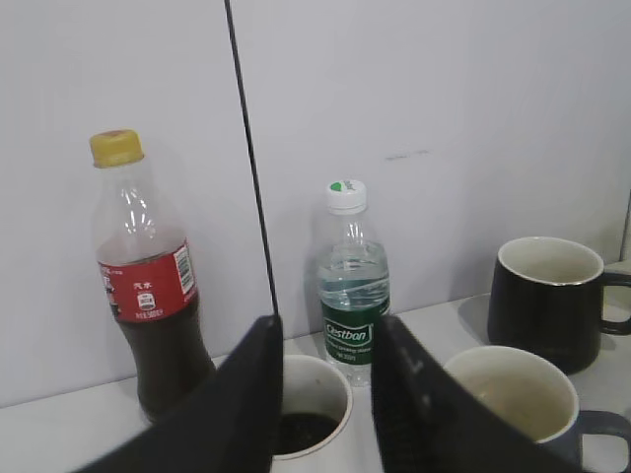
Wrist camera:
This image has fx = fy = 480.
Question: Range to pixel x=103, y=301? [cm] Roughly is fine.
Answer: 42 centimeters.

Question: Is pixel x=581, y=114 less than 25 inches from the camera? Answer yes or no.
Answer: Yes.

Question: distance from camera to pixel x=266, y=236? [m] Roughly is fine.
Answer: 0.44 meters.

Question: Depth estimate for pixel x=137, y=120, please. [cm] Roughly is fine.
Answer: 38 centimeters.

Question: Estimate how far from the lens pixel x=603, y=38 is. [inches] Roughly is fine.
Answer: 18 inches.

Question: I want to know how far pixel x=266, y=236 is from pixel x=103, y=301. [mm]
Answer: 151 millimeters.

